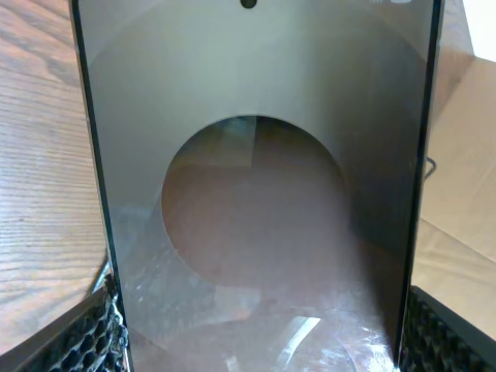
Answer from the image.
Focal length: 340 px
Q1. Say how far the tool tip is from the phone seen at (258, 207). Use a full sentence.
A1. The distance separating the phone seen at (258, 207) from the fingertips is 3.0 cm.

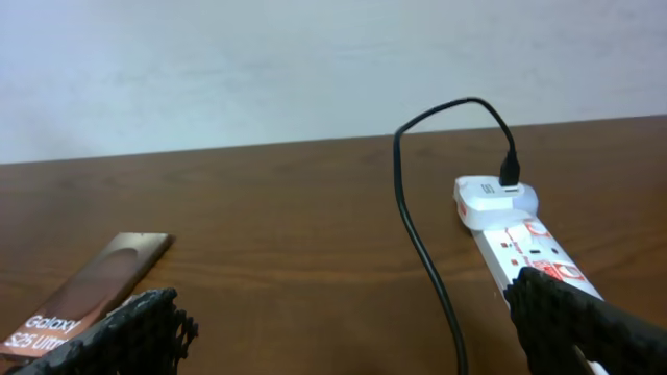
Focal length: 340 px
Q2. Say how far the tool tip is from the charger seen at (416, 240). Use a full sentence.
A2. The distance separating the charger seen at (416, 240) from the fingertips is 10.3 cm.

